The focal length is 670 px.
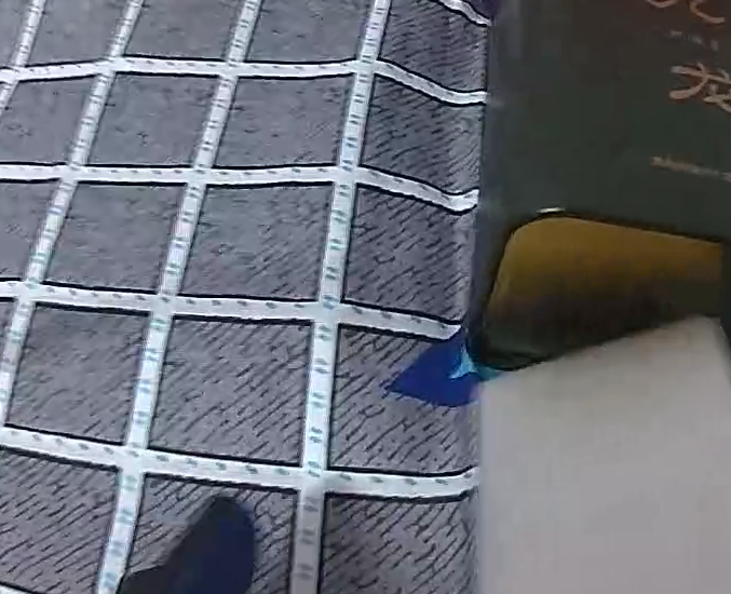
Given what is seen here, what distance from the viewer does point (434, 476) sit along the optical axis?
0.141m

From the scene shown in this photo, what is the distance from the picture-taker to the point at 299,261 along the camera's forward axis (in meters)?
0.167

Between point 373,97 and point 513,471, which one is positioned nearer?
point 513,471

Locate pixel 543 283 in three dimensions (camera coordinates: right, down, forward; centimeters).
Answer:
(3.4, -0.3, 12.3)

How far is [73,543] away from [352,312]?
86 mm

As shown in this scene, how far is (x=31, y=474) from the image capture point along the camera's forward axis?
0.141m

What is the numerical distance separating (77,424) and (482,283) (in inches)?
3.98

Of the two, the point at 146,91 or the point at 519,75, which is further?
the point at 146,91

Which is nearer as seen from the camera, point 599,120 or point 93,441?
point 599,120

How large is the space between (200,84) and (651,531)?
176 mm

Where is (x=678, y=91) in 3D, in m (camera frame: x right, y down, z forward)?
(0.061, -0.043, 0.118)

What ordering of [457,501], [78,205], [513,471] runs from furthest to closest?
[78,205]
[457,501]
[513,471]

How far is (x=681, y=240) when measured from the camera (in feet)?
0.342

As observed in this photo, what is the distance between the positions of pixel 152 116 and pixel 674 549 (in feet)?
0.592

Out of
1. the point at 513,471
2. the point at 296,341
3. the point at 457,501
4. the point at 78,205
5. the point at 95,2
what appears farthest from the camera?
the point at 95,2

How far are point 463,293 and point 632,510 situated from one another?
8.3cm

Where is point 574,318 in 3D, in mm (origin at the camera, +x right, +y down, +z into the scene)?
(43, 4, 132)

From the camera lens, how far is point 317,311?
0.161 meters

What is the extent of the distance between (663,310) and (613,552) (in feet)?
0.187

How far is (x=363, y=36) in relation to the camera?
0.653 feet

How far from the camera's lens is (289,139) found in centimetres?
18.5

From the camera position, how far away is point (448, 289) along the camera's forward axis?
166mm

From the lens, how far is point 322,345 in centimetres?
15.7
